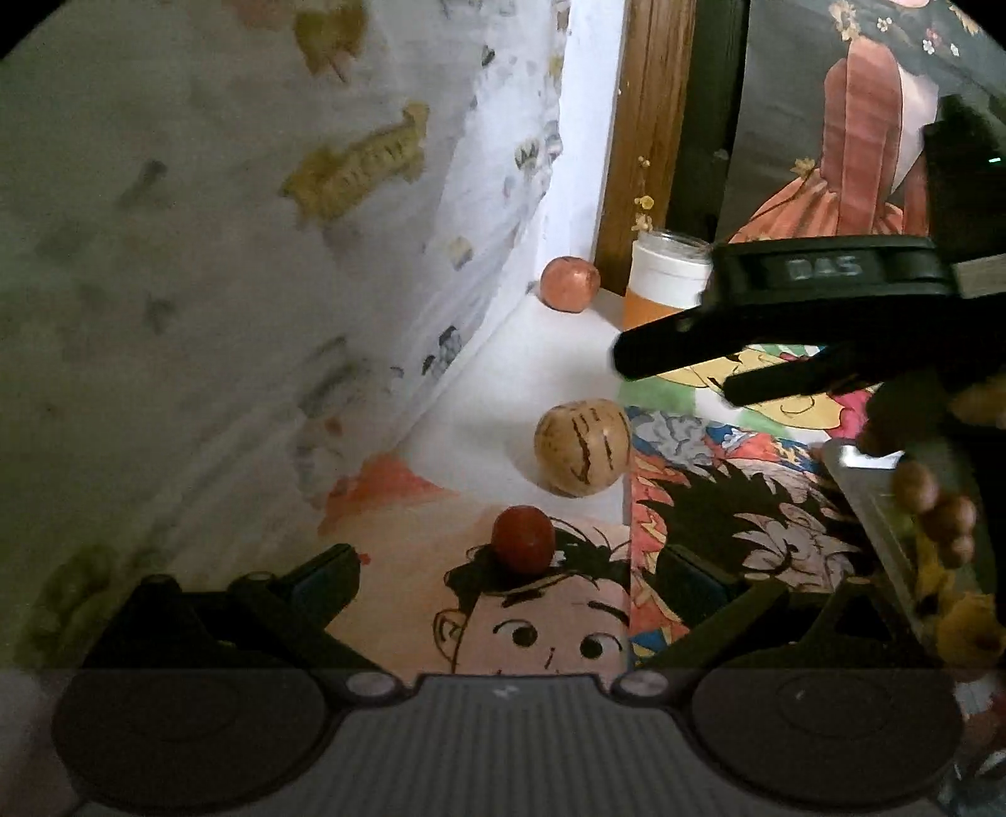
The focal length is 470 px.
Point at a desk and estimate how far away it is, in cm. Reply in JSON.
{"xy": [554, 371], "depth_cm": 37.1}
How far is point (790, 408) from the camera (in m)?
0.374
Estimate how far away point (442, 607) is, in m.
0.183
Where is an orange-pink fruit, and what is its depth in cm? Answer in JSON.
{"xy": [569, 283], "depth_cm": 46.4}
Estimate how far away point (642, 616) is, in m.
0.187
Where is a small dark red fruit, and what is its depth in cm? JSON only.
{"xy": [524, 539], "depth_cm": 19.4}
